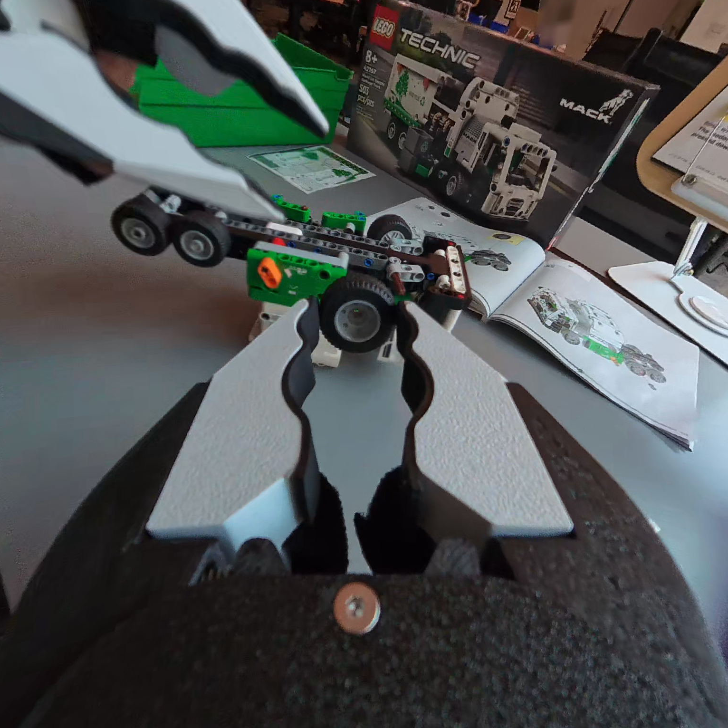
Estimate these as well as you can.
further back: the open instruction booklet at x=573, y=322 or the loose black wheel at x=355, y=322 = open instruction booklet
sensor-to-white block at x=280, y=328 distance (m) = 0.114
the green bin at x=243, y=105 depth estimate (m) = 0.474
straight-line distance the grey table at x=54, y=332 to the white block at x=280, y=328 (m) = 0.224
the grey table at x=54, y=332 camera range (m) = 0.250
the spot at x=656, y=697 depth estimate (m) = 0.044
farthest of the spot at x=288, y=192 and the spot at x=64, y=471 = spot at x=288, y=192
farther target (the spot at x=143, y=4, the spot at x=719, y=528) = spot at x=719, y=528
